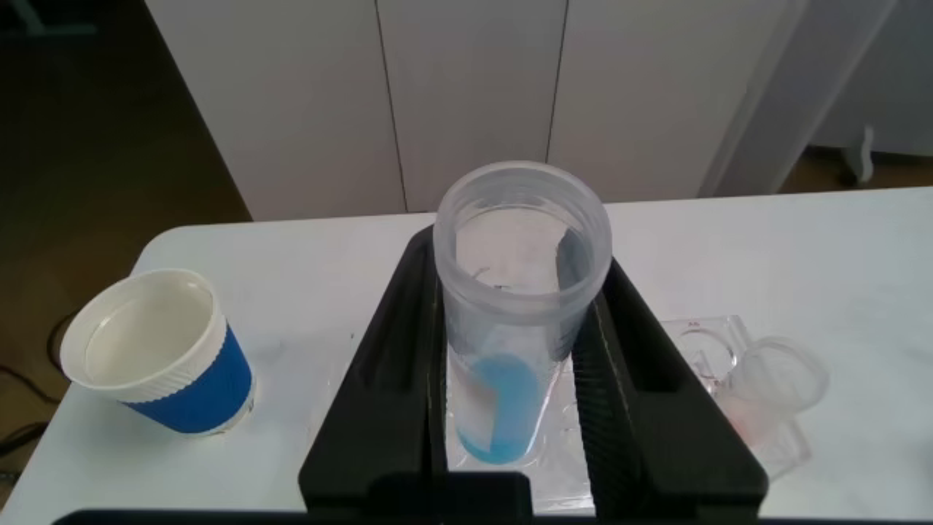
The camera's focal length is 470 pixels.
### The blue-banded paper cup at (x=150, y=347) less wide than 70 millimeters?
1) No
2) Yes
1) No

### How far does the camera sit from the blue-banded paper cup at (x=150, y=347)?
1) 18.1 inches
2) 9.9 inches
2) 9.9 inches

